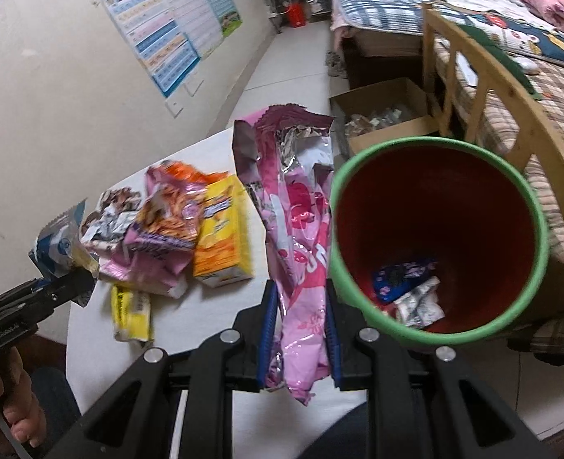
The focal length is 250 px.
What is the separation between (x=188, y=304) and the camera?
29.1 centimetres

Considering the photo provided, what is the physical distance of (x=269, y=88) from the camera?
4.568 feet

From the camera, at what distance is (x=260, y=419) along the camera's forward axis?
0.649 feet

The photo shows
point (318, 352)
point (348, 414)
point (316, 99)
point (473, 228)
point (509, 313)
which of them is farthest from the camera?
point (316, 99)

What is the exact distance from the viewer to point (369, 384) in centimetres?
6.1

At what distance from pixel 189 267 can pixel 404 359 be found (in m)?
0.300

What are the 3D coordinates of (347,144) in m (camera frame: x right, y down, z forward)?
(0.193, -0.253, 0.707)

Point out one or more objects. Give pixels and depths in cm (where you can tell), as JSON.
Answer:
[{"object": "pink wrapper", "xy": [301, 254], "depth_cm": 10.6}, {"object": "bin", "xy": [538, 229]}]

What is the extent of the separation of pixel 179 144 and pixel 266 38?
5.357 feet

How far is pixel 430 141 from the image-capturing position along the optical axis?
26.0 centimetres

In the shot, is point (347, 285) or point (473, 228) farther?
point (473, 228)

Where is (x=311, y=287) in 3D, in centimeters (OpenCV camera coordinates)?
(1.1, 2.1, 9.3)

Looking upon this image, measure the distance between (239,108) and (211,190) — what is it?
1.251 m

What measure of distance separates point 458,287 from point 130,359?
525 mm

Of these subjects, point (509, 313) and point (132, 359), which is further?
point (132, 359)

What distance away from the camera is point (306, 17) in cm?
198.6

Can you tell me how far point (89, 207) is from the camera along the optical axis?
24.10 inches

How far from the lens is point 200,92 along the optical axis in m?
1.105
